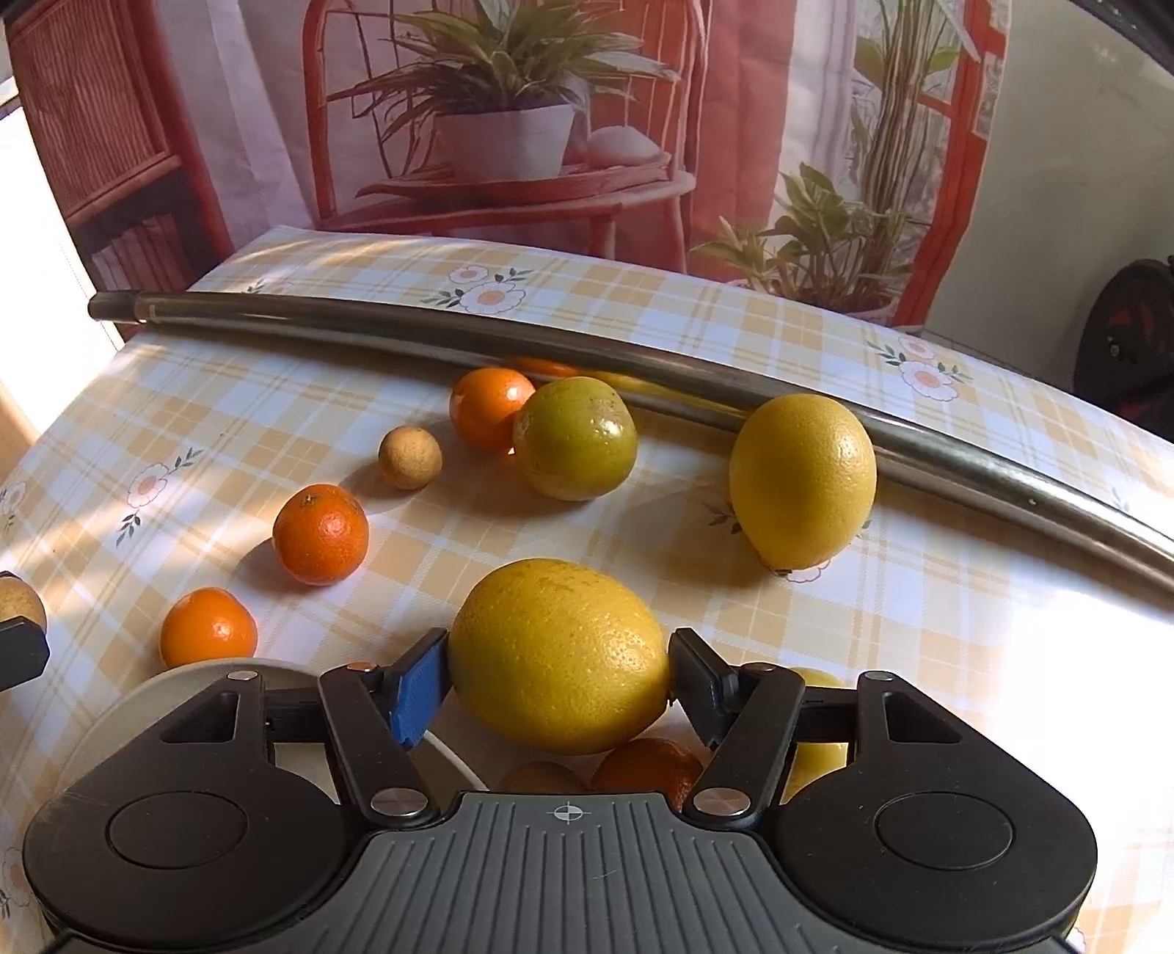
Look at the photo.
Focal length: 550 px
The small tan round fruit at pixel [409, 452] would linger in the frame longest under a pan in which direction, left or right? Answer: left
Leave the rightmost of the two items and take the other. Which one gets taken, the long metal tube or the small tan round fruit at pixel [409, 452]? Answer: the small tan round fruit
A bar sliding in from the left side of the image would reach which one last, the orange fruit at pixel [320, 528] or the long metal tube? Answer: the long metal tube
